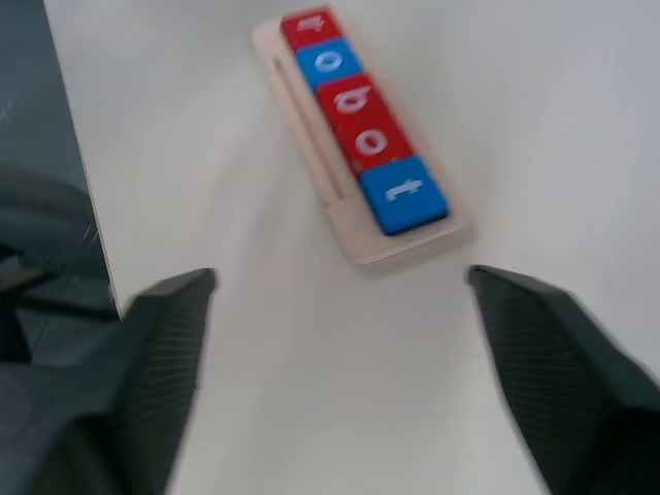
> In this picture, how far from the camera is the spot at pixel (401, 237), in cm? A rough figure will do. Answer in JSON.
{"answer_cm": 18}
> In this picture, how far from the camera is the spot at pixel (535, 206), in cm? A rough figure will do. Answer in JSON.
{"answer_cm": 19}
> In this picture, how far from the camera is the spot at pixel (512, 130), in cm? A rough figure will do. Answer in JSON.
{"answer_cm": 20}
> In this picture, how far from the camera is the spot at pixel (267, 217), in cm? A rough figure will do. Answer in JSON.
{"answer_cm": 20}
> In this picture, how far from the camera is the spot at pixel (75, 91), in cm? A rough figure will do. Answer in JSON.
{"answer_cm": 25}
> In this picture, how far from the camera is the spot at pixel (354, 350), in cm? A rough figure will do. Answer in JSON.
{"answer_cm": 17}
